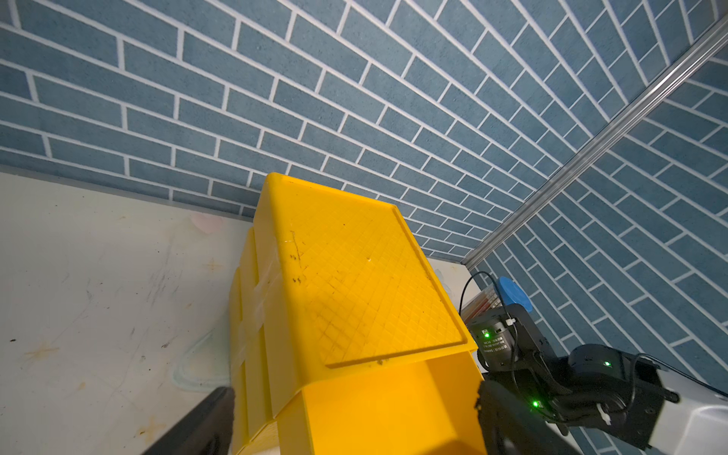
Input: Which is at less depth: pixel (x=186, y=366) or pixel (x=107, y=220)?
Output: pixel (x=186, y=366)
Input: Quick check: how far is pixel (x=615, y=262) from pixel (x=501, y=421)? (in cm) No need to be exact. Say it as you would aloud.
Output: seventy-nine centimetres
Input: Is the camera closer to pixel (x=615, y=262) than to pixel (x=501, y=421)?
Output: no
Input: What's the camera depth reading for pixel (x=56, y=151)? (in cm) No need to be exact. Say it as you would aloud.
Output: thirty-nine centimetres
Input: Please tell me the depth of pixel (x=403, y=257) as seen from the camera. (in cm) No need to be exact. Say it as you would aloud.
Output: thirty centimetres
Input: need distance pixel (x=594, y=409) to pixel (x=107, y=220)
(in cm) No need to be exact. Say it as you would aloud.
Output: sixty-three centimetres
